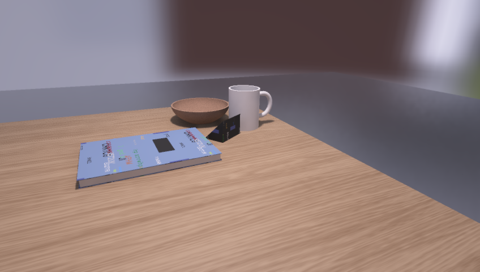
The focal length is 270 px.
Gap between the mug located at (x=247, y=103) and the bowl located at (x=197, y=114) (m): 0.008
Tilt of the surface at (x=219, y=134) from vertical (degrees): 0
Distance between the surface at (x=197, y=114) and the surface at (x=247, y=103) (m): 0.108
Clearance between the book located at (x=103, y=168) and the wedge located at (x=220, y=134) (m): 0.007
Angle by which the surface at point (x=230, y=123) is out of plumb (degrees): 0
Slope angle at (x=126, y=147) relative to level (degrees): 0
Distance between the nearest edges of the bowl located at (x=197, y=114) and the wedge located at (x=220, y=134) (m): 0.033
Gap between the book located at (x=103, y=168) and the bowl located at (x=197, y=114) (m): 0.030
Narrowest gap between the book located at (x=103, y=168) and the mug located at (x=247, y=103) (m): 0.079
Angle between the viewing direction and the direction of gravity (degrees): 69
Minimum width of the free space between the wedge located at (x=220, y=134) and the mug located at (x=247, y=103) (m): 0.011
